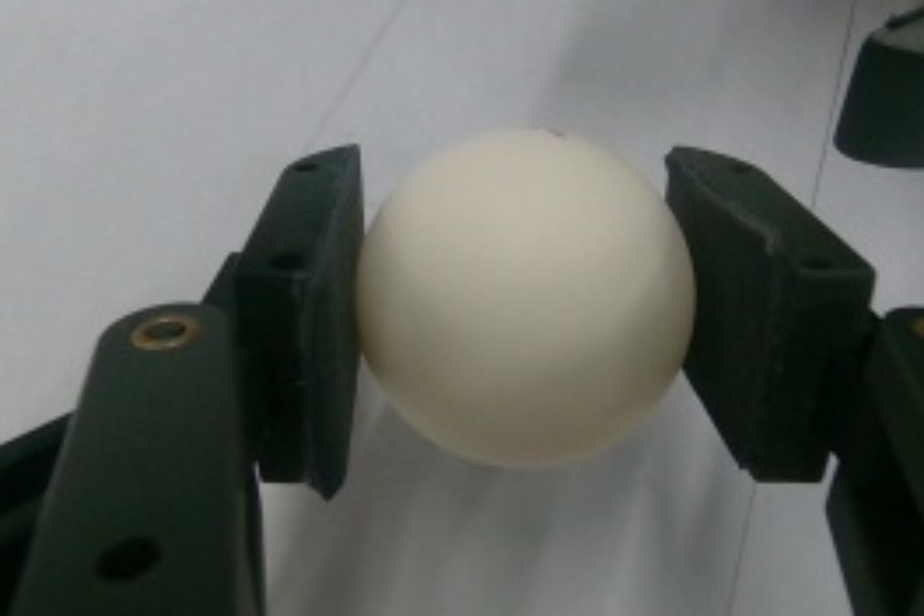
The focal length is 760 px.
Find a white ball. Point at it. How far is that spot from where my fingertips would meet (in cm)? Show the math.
Where the fingertips would meet: at (498, 243), depth ≈ 10.8 cm
White ball: at (526, 292), depth ≈ 6.9 cm
Forward = object depth − fingertip depth = 6.9 − 10.8 = -3.9 cm
Right of the fingertips ≈ 0.1 cm
Down from the fingertips ≈ 0.6 cm
Straight-line distance = √(forward² + right² + down²) = √((-3.9)² + 0.1² + 0.6²) = 3.9 cm
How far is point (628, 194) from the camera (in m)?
0.077
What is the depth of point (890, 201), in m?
0.157
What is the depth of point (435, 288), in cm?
7.2
